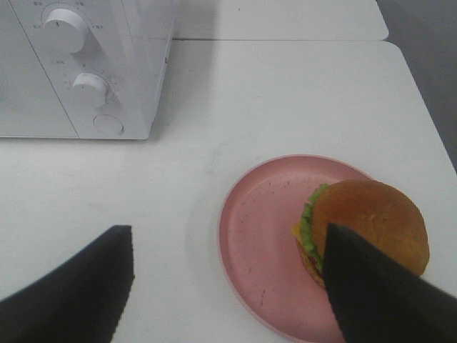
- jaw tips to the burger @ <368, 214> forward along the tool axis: 6 in
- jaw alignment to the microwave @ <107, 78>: left 5 in, up 0 in
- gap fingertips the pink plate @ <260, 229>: 12 in
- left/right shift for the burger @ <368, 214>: right 5 in
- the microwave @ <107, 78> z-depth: 16 in
